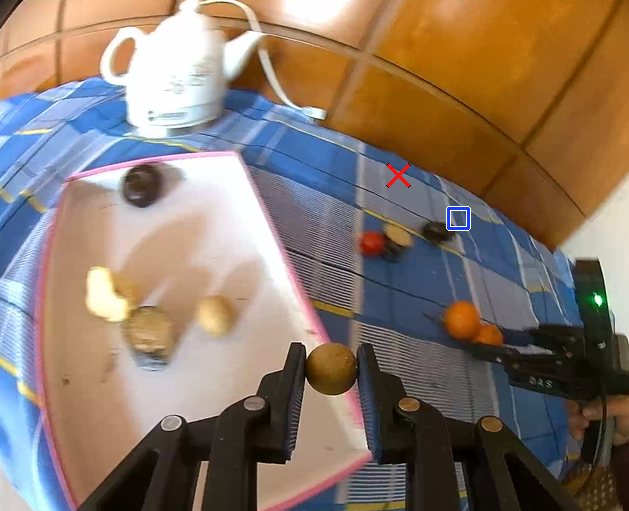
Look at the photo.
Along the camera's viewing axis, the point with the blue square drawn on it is 43cm out.
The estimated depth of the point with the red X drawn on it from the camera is 44cm.
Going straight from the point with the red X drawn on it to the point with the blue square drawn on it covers 13cm.
